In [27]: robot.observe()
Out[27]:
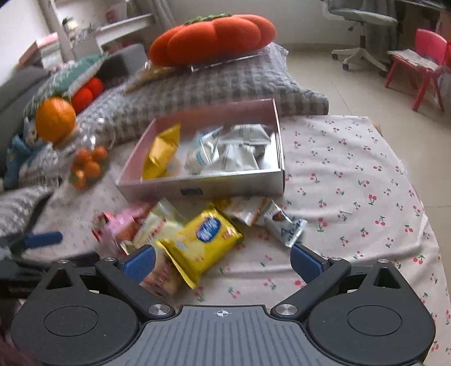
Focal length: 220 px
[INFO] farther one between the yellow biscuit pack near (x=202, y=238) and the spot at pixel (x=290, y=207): the spot at pixel (x=290, y=207)
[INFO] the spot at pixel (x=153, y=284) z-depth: 21.0 cm
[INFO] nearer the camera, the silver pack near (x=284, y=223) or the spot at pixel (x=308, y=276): the spot at pixel (x=308, y=276)
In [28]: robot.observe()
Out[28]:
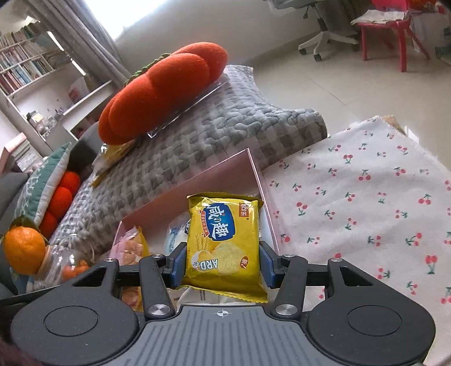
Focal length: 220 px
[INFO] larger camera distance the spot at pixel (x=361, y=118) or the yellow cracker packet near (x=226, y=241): the spot at pixel (x=361, y=118)
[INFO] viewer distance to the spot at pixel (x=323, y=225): 20.0 cm
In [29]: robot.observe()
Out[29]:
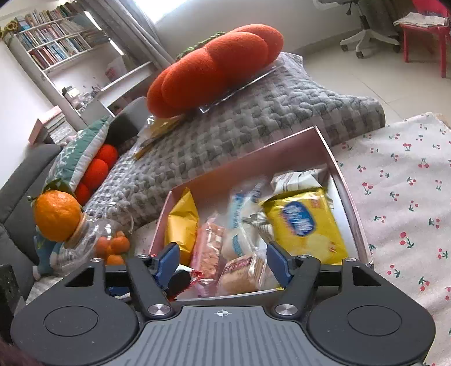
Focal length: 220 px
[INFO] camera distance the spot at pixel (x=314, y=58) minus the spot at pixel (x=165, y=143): 103.3 cm
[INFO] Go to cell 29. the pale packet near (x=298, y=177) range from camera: 22.1 cm
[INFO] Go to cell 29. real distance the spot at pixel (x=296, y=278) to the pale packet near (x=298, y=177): 16.2 cm
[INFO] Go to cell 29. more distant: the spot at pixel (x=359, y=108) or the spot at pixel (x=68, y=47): the spot at pixel (x=68, y=47)
